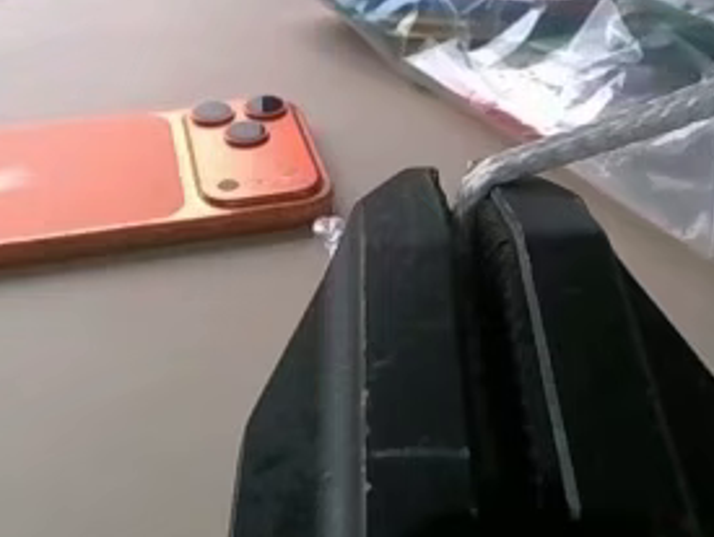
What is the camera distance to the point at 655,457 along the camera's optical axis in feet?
0.209

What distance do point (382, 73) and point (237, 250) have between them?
0.142m

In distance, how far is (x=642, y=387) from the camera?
67 mm

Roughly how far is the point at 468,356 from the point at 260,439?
0.62 inches

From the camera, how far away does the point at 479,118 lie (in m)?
0.389

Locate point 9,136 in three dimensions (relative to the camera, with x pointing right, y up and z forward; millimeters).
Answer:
(-128, 49, 373)

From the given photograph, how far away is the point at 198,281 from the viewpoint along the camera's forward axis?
0.315 metres

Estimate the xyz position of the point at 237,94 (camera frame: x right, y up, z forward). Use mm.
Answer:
(-50, 73, 422)

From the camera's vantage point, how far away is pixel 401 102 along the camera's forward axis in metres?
0.412

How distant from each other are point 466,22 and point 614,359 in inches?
13.63

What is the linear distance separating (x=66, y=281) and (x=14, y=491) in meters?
0.088

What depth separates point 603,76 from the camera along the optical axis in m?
0.352

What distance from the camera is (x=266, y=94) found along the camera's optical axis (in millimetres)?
421

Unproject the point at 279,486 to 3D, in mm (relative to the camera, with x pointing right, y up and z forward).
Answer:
(-5, -13, 64)

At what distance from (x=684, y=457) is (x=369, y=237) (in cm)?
2.9

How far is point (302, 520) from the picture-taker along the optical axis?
62 mm

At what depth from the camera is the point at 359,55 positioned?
0.452m

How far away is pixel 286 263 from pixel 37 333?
7.8cm
